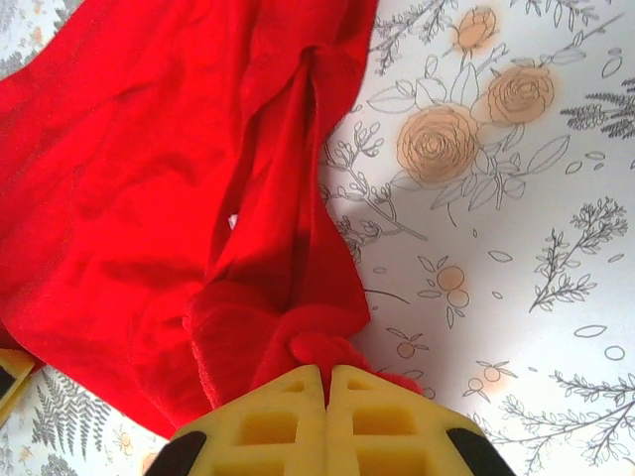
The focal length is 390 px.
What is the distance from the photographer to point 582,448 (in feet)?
0.516

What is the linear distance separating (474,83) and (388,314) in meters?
0.119

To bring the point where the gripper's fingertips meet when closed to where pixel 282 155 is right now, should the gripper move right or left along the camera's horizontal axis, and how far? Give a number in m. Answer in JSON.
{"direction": "left", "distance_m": 0.022}

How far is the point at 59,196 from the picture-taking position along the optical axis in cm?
30.0

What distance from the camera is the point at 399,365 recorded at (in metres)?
0.195

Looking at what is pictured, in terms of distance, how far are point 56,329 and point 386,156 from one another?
0.271m

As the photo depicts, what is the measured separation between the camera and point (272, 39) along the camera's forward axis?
21.7 centimetres

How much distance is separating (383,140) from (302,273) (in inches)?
3.27

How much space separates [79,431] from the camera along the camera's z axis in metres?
0.321

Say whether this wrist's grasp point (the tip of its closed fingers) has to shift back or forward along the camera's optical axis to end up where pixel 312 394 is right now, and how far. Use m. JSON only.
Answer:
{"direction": "back", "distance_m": 0.017}

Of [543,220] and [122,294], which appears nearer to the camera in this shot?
[543,220]

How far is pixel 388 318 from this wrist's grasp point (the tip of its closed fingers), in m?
0.110

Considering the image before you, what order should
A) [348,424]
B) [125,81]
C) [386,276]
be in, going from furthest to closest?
1. [125,81]
2. [386,276]
3. [348,424]

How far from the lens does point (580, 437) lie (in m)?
0.158

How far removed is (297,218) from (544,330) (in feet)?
0.425

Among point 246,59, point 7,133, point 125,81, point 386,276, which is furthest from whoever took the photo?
point 7,133

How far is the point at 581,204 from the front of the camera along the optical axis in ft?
0.524

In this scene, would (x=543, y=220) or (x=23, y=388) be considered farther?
(x=23, y=388)

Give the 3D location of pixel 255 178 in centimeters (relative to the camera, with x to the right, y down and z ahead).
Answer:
(-3.9, -3.5, 23.2)

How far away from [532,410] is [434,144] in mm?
128

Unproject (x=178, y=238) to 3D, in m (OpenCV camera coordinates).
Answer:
(-0.095, 0.001, 0.257)

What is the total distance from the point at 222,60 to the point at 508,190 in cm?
18.6

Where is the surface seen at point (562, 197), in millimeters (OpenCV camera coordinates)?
(103, -17, 163)

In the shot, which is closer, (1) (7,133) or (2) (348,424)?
(2) (348,424)

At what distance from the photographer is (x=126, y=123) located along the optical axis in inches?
10.47

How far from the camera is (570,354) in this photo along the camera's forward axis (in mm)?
160

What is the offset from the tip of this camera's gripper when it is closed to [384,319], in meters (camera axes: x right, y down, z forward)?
(0.032, 0.007, 0.106)
